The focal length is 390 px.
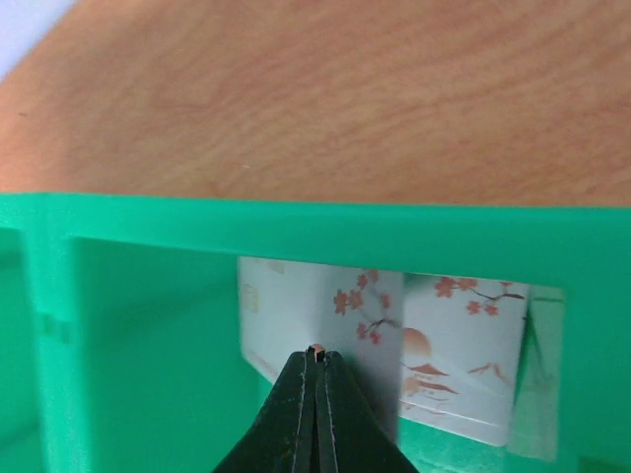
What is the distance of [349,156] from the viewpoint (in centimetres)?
13.9

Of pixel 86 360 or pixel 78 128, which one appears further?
pixel 78 128

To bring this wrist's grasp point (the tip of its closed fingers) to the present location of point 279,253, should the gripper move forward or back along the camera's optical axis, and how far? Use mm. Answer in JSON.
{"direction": "back", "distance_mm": 28}

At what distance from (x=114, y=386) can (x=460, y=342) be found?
97mm

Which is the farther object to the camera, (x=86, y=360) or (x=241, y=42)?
(x=241, y=42)

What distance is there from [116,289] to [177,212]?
41mm

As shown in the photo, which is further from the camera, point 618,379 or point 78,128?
point 78,128

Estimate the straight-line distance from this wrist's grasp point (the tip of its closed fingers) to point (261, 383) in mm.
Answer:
75

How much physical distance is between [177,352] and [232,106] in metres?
0.097

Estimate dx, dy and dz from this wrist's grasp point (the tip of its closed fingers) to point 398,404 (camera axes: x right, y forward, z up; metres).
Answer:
(0.026, 0.024, -0.019)

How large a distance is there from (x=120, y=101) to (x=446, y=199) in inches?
6.24

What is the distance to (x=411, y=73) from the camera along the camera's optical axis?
125 millimetres

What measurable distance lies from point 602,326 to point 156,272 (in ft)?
0.339

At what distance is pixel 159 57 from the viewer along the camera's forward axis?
172 mm

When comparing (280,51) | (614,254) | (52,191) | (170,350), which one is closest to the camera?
(614,254)

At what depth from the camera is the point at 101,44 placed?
188 millimetres

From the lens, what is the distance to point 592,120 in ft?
0.348

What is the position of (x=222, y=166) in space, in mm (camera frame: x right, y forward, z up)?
(-38, 164, 29)

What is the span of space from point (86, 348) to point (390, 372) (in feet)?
0.279

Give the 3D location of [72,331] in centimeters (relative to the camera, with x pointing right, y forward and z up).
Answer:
(-6.0, 9.5, -2.4)

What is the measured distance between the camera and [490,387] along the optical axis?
0.108m

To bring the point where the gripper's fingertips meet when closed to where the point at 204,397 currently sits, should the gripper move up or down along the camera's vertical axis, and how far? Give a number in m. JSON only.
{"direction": "down", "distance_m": 0.023}

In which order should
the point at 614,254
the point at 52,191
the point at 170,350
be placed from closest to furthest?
the point at 614,254
the point at 170,350
the point at 52,191

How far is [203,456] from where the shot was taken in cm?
13.7

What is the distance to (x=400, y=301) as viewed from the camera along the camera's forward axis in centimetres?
11.5

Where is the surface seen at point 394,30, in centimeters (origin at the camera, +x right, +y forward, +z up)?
(2.7, 12.6, 6.6)

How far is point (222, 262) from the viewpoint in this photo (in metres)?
0.137
